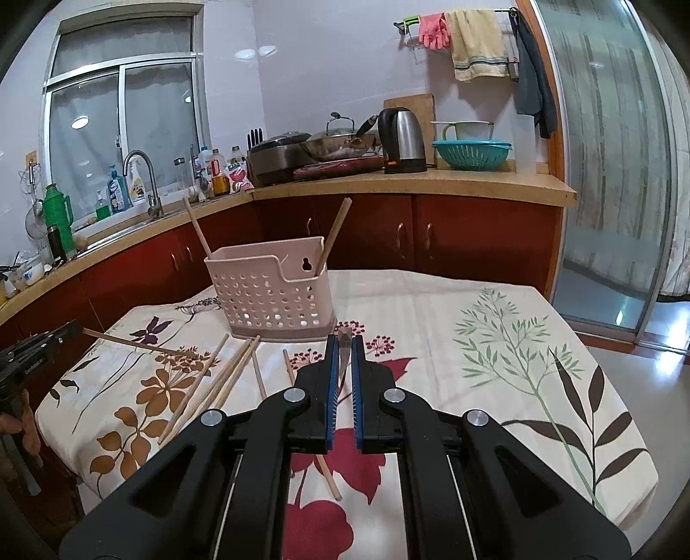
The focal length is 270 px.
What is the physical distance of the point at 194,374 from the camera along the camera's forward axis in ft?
1.13

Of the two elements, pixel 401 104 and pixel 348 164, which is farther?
pixel 401 104

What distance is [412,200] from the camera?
2.145ft

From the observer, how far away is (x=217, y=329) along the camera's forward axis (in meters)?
0.46

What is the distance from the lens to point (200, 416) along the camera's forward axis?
0.210 feet

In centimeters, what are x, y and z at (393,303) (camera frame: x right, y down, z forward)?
(8.5, 4.5, 47.1)

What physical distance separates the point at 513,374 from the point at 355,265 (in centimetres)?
63.5

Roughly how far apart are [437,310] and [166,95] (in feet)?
6.37

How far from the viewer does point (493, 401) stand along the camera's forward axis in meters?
0.25

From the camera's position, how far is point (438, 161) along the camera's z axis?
1.00 m

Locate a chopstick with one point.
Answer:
(130, 343)

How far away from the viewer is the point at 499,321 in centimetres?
37.4

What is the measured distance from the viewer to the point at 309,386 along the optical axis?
0.285ft

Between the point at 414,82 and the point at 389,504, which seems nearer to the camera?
the point at 389,504

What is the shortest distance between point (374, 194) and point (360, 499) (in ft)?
2.26

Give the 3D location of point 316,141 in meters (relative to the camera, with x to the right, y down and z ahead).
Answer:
(-0.119, -0.551, 0.974)

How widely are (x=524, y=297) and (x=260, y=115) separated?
1873 millimetres

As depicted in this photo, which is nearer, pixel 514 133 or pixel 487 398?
pixel 487 398
